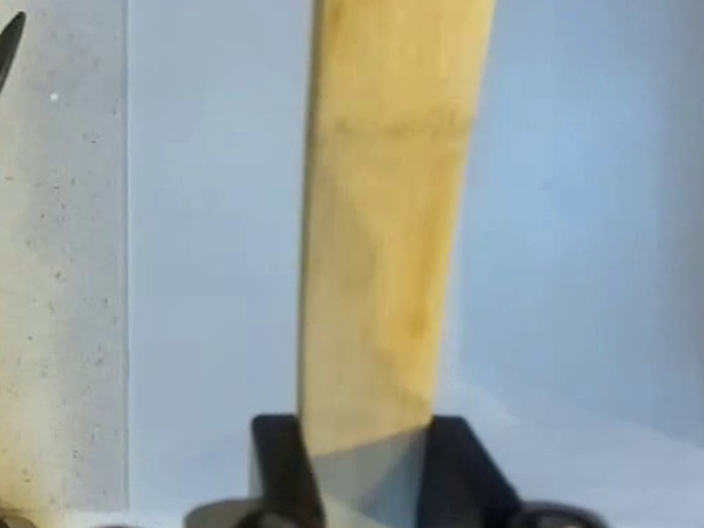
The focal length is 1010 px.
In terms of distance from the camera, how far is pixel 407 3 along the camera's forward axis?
139 mm

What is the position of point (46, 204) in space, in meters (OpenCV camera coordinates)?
(-0.217, -0.044, 0.700)

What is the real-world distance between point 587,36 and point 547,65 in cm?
3.0

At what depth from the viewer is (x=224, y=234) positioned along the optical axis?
0.704 metres

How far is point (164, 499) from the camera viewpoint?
2.292 ft

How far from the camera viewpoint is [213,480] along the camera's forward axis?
701 mm

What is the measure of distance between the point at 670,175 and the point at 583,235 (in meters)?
0.065

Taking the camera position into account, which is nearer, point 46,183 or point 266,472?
point 266,472

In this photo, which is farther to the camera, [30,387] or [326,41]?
[30,387]

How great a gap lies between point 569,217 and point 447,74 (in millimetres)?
574

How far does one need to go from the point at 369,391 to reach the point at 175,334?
1.844 feet

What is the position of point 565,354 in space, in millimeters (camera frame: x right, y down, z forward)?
(138, 61, 701)

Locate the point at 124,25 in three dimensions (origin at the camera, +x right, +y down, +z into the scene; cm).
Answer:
(-15.9, -16.7, 70.6)

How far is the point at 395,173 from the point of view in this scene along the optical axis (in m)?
0.146

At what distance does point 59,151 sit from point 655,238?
1.322 feet

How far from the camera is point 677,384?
0.701 metres

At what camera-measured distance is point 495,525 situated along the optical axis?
0.421ft

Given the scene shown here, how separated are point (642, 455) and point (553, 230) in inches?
6.27

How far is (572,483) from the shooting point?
2.296ft

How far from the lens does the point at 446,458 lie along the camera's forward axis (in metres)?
0.147

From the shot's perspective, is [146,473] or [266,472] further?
[146,473]
